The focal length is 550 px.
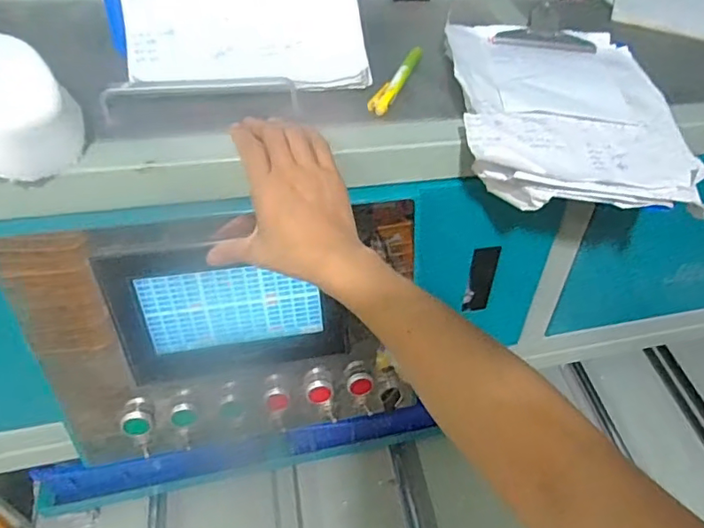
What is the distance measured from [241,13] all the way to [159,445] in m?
0.431

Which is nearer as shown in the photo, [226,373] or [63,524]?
[226,373]

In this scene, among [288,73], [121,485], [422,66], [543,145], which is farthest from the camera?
[121,485]

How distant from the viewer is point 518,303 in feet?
2.165

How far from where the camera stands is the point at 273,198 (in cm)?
44.1

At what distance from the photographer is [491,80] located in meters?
0.515

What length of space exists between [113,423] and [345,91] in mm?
399

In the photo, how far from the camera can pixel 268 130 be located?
18.43 inches

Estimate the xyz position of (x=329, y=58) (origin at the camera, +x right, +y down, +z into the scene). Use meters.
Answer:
(-0.017, -0.192, 0.537)

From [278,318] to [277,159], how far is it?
15.9 cm

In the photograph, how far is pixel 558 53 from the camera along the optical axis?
1.891 feet

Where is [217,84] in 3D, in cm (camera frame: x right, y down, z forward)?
(-11.5, -15.9, 52.4)

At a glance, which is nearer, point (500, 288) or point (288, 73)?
point (288, 73)

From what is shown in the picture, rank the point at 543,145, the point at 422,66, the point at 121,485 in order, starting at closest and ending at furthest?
1. the point at 543,145
2. the point at 422,66
3. the point at 121,485

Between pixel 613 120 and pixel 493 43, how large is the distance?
16.7 centimetres

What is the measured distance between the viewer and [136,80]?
513 mm

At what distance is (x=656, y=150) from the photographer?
0.456m

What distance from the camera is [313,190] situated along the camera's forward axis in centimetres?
44.8

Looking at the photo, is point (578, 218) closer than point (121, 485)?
Yes

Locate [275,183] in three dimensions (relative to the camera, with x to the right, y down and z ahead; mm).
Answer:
(-56, -62, 444)

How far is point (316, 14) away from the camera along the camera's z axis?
54.1 centimetres

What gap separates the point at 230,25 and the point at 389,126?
171mm

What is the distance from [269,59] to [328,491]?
61.4 cm
